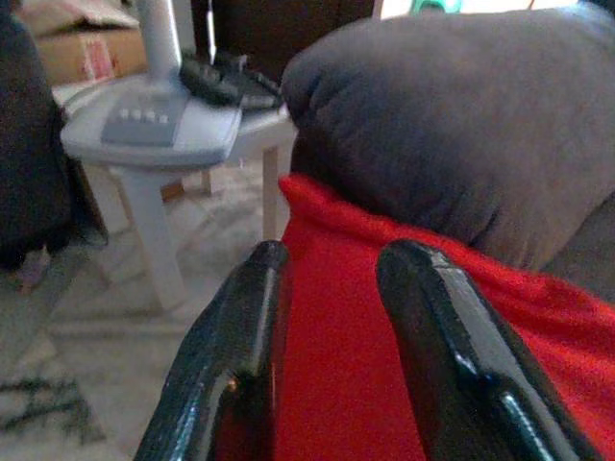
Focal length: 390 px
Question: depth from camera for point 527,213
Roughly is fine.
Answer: Approx. 27 cm.

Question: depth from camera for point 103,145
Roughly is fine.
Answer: Approx. 51 cm.

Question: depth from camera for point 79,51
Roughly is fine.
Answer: Approx. 74 cm.

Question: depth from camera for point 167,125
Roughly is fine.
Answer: Approx. 53 cm.

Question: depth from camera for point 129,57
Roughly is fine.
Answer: Approx. 81 cm.

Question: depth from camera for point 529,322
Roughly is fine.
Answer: Approx. 23 cm.

